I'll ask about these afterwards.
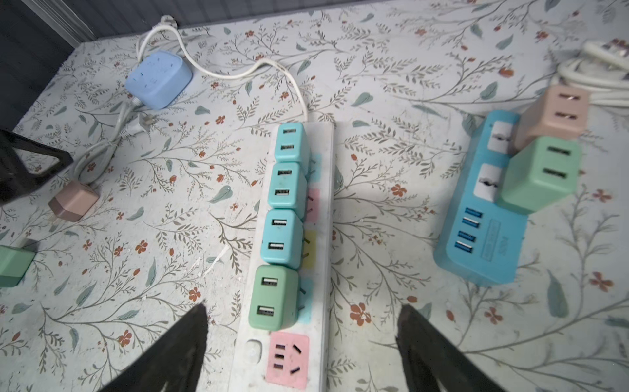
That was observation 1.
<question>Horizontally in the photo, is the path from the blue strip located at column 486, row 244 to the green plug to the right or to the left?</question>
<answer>left</answer>
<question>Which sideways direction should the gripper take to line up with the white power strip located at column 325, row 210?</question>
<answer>right</answer>
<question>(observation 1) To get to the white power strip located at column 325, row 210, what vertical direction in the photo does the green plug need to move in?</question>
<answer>up</answer>
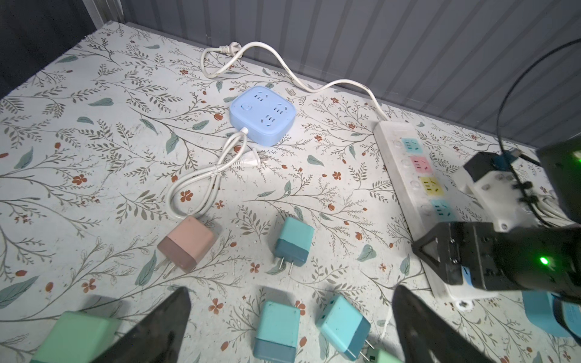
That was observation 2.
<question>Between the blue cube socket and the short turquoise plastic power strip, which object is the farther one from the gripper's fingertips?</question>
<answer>the short turquoise plastic power strip</answer>
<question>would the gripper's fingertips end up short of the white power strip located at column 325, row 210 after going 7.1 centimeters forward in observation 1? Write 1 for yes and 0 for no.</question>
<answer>1</answer>
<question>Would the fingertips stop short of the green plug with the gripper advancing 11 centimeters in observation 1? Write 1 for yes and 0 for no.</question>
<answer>0</answer>
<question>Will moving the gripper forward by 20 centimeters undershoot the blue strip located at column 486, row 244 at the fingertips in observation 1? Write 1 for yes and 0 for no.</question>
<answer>0</answer>
